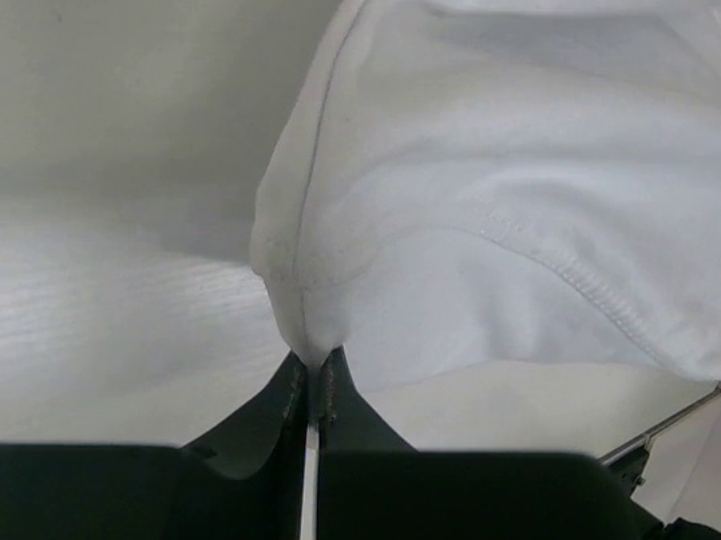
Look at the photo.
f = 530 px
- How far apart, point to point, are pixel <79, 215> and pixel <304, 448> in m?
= 0.136
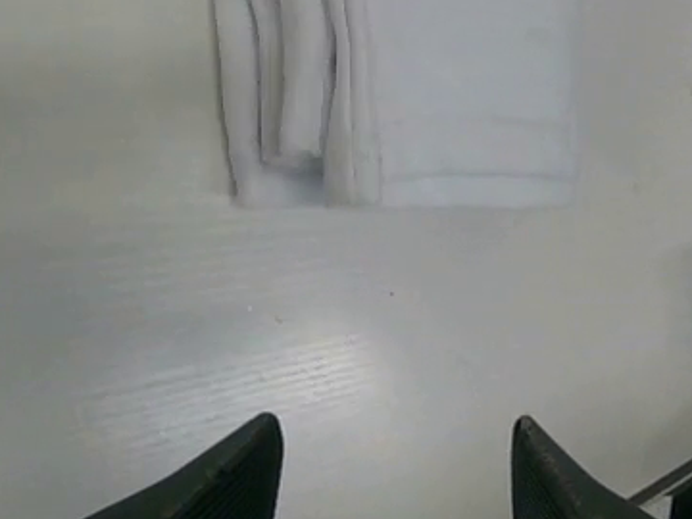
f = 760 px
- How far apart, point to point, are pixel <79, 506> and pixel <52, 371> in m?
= 0.041
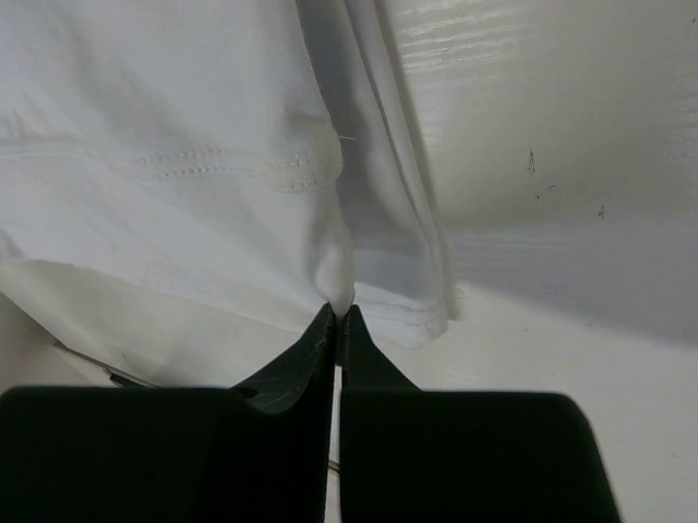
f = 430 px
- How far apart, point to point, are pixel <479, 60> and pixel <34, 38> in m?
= 0.160
